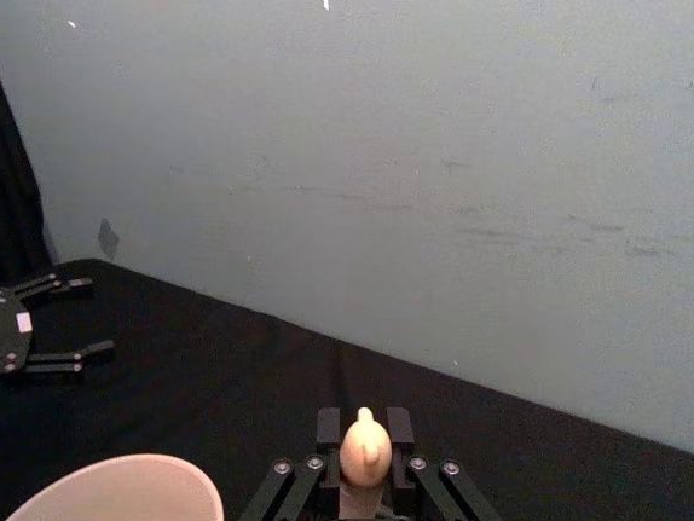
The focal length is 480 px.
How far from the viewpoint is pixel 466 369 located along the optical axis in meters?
0.497

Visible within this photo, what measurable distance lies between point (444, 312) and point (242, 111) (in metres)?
0.317

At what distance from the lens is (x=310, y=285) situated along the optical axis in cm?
58.0

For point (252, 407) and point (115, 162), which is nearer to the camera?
point (252, 407)

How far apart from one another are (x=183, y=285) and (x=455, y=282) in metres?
0.445

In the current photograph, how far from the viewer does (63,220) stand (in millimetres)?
877

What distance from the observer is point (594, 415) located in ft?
1.430

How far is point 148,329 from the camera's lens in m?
0.610

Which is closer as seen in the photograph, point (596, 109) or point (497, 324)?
point (596, 109)

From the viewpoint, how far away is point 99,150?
0.729 m

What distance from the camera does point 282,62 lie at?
1.607 ft

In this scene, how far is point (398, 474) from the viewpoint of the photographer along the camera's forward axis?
136mm

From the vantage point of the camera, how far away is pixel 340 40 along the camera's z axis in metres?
0.447

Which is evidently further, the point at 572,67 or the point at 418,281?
the point at 418,281

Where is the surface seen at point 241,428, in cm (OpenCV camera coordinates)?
(-9.7, 15.5, 43.2)

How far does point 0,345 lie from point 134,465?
13.7 cm

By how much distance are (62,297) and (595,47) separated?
18.27 inches

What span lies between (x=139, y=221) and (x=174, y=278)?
10.3cm

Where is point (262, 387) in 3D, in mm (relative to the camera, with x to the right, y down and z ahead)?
(-86, 131, 485)

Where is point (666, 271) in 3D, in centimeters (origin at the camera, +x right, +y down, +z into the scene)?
(24.5, 0.8, 36.4)

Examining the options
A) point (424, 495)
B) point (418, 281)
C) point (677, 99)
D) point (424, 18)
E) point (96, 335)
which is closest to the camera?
point (424, 495)

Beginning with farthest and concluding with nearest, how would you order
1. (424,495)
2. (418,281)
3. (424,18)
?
(418,281), (424,18), (424,495)

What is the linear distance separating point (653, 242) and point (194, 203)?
0.529 m
